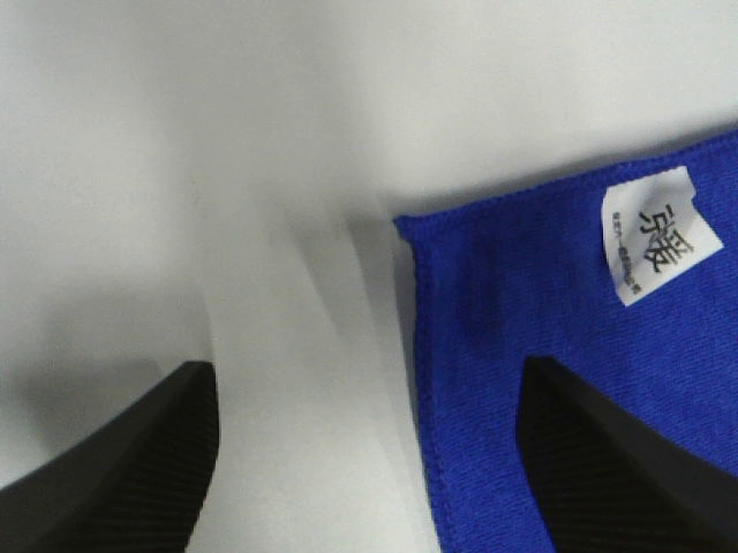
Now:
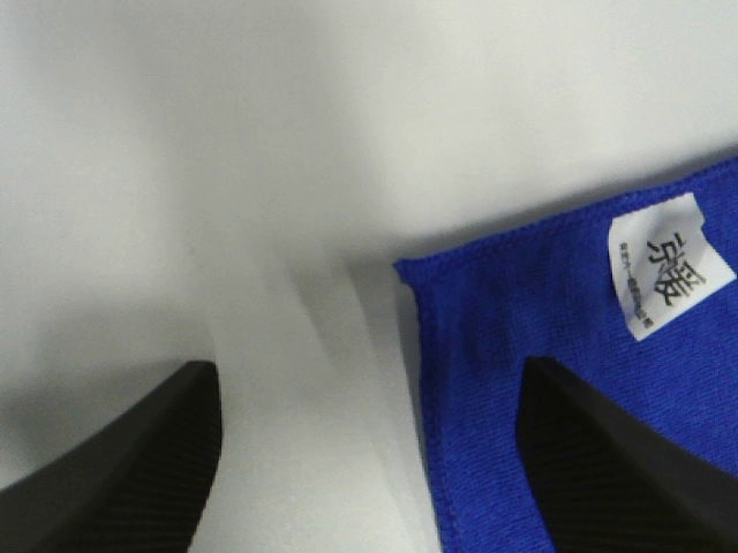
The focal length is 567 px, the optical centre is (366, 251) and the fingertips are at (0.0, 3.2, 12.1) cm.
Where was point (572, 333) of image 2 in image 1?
[563, 298]
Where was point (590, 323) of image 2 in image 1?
[581, 289]
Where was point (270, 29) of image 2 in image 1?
out of view
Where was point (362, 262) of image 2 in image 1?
[362, 218]
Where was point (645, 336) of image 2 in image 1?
[633, 303]
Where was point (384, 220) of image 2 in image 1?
[384, 179]
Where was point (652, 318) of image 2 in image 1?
[640, 284]
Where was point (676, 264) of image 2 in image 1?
[666, 233]
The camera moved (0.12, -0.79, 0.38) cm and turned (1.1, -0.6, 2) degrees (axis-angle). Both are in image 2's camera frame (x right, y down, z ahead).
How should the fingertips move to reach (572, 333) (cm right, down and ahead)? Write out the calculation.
Same point in image 1: (563, 298)
Lens distortion: small
Corrected for the turn = (563, 298) rotated by (-1.1, 0.6, -2) degrees = (572, 302)
Shift in y = 302 - 333 = -31 px
Pixels from centre = 302 - 251 = 51 px
Depth = (focal length · move down - pixels from centre · move ahead) / shift = (567 · (-0.79) - 51 · 0.38) / (-31) = (-447.93 - 19.38) / (-31) = -467.31 / (-31) = 15.1 cm
Right of the camera = (x - centre x) · depth / focal length = (572 - 366) · 15.1 / 567 = 5.5 cm
Down from the camera = (y - centre y) · depth / focal length = (333 - 251) · 15.1 / 567 = 2.2 cm
Offset = (right, down, depth) - fingertips = (5.5, 2.2, 15.1) - (0.0, 3.2, 12.1) = (5.5, -1.0, 3.0) cm
Would the fingertips close on that exact spot? no
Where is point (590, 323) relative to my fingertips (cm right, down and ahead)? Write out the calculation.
Same point in image 1: (581, 289)
Lens distortion: small
Corrected for the turn = (581, 289) rotated by (-1.1, 0.6, -2) degrees = (590, 292)
Shift in y = 292 - 323 = -31 px
Pixels from centre = 292 - 251 = 41 px
Depth = (focal length · move down - pixels from centre · move ahead) / shift = (567 · (-0.79) - 41 · 0.38) / (-31) = (-447.93 - 15.58) / (-31) = -463.51 / (-31) = 15.0 cm
Right of the camera = (x - centre x) · depth / focal length = (590 - 366) · 15.0 / 567 = 5.9 cm
Down from the camera = (y - centre y) · depth / focal length = (323 - 251) · 15.0 / 567 = 1.9 cm
Offset = (right, down, depth) - fingertips = (5.9, 1.9, 15.0) - (0.0, 3.2, 12.1) = (5.9, -1.3, 2.9) cm
Would the fingertips close on that exact spot? no
